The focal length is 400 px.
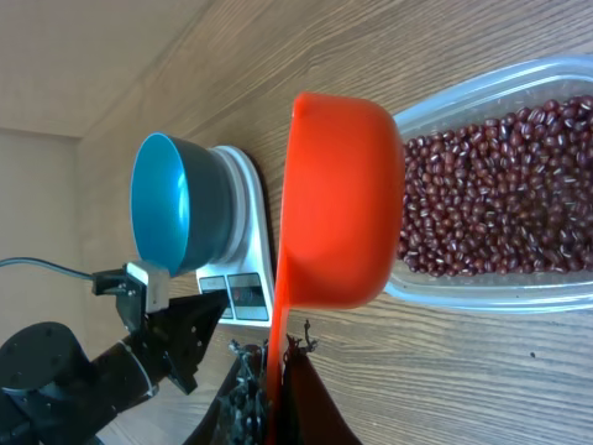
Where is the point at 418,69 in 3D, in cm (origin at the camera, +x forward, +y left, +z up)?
(31.6, -9.5, 12.0)

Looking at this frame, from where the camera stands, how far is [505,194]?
23.6cm

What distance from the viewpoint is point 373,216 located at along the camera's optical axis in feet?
0.290

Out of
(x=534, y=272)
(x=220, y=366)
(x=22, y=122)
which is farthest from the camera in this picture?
(x=22, y=122)

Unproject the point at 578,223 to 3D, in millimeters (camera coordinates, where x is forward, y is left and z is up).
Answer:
(210, -145, 0)

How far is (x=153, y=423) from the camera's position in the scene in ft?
2.398

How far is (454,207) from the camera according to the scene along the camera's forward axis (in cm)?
25.2

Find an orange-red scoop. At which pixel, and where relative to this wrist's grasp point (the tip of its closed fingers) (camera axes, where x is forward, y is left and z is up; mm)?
(341, 203), offset (-8, -13, 39)

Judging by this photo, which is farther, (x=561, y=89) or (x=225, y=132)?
(x=225, y=132)

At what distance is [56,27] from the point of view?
0.576m

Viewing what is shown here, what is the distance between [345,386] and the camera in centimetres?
38.1

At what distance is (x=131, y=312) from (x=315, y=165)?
33.8cm

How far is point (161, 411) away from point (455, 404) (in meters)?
0.577

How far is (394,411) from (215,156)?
0.310m

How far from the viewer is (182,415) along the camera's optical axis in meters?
0.642

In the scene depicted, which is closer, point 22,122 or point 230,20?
point 230,20

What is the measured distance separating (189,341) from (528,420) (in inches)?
11.38

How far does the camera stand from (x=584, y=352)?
0.240m
